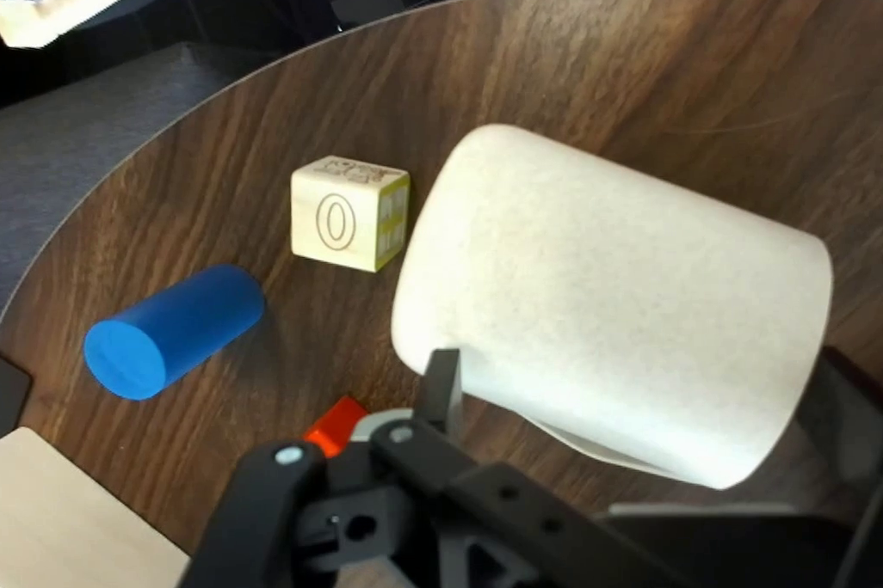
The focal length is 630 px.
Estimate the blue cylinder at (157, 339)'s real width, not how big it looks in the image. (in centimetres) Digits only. 2.9
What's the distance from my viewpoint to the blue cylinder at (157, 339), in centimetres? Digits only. 20.6
